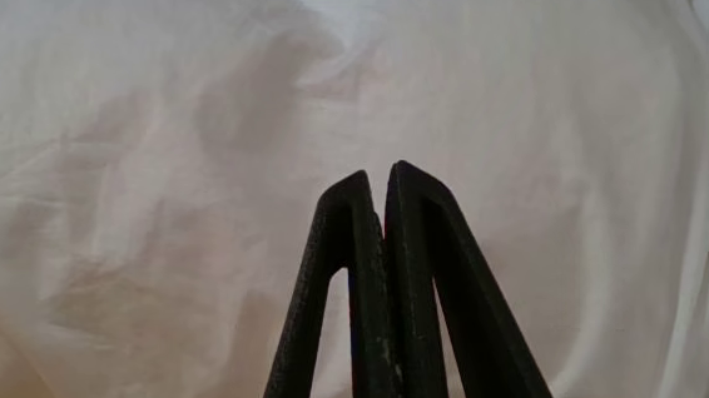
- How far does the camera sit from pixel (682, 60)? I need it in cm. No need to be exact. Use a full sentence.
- Seen from the camera, pixel (682, 60) lies at a depth of 35 centimeters.
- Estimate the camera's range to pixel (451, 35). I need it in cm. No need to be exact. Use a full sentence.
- From the viewpoint of this photo, pixel (451, 35) is 40 centimeters away.
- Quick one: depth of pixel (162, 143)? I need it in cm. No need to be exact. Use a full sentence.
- Pixel (162, 143) appears at a camera distance of 36 centimeters.
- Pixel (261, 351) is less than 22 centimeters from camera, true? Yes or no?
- no
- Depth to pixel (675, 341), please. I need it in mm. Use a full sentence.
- The z-distance from the camera to pixel (675, 341) is 307 millimeters.
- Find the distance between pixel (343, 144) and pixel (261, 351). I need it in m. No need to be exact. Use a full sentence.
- A straight line from pixel (343, 144) to pixel (261, 351) would be 0.10 meters long.
